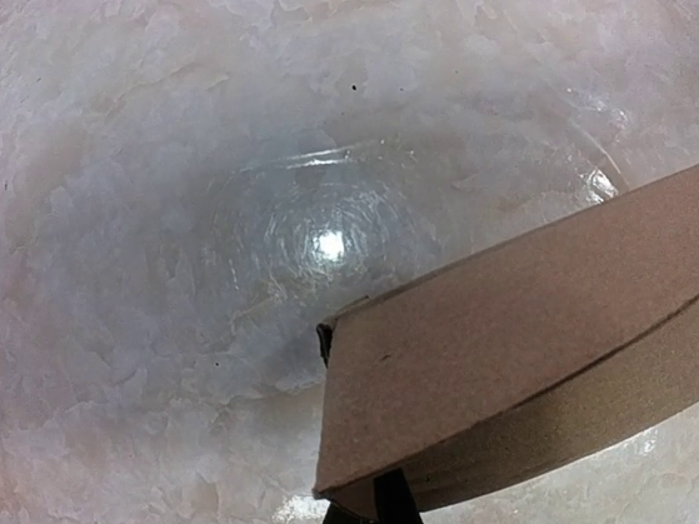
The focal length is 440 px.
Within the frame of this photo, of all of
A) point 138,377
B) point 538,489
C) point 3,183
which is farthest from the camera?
point 3,183

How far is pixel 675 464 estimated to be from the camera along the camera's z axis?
0.542 feet

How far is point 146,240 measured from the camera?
202mm

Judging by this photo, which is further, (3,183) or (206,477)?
(3,183)

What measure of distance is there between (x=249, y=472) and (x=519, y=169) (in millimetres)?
187

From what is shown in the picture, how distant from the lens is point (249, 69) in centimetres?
20.9

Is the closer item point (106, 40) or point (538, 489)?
point (538, 489)

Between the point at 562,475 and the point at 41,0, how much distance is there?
45.0 centimetres

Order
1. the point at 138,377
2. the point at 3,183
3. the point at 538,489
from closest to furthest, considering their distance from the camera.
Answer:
the point at 538,489 < the point at 138,377 < the point at 3,183

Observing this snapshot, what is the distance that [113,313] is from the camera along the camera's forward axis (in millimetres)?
200

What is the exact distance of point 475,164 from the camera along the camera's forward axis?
19.3 cm

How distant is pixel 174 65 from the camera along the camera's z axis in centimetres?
21.4

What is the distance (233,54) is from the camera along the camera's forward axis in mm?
211

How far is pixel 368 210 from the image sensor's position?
19.4cm

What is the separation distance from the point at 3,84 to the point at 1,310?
161 millimetres

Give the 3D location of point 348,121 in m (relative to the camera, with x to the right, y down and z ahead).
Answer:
(-0.001, -0.065, 0.200)

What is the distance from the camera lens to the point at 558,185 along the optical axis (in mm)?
188

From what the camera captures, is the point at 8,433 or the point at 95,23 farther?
the point at 95,23

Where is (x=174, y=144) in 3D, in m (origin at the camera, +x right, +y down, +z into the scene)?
(-0.089, -0.059, 0.207)

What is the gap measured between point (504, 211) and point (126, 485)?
23.1cm

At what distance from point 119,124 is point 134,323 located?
0.354ft

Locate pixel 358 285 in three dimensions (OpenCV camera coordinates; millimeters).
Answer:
(4, 10, 191)

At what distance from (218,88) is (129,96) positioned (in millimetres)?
56
